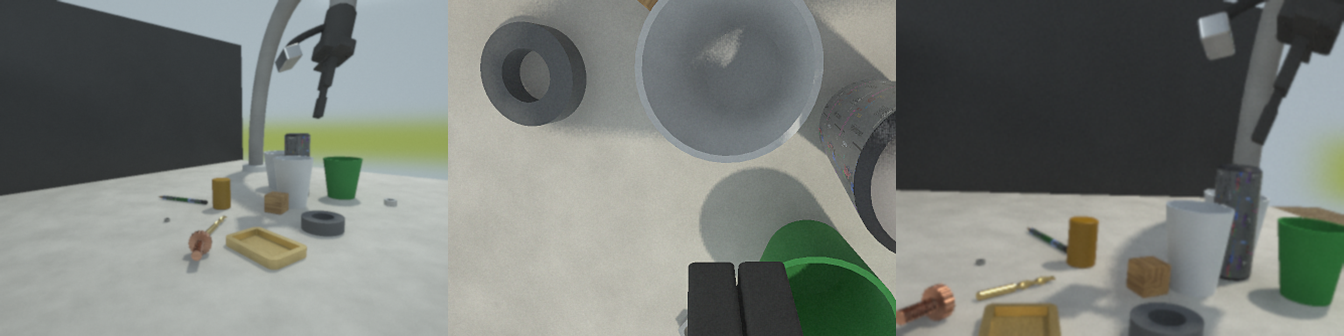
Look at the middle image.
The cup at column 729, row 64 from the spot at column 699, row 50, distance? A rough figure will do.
25 mm
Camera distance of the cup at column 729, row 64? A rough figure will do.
248 mm
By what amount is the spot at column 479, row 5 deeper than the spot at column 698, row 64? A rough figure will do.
45 mm
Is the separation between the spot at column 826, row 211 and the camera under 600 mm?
yes
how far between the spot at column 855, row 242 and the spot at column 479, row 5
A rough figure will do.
282 mm
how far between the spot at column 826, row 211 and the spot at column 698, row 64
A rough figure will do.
119 mm
